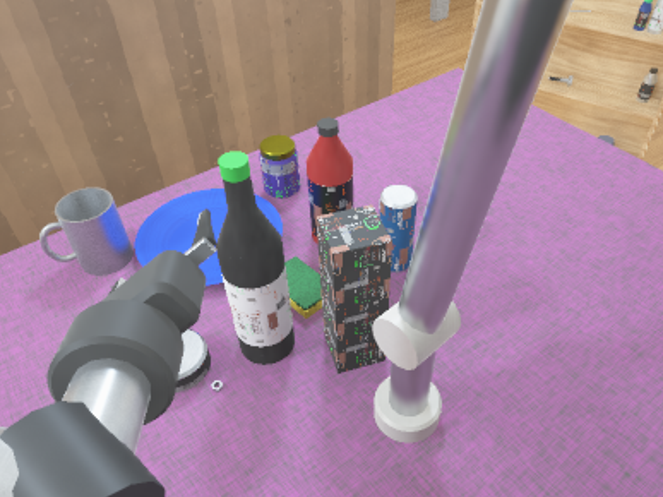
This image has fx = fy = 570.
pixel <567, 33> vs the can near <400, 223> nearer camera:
the can near <400, 223>
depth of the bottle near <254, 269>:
63.9 centimeters
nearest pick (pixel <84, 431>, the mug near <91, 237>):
pixel <84, 431>
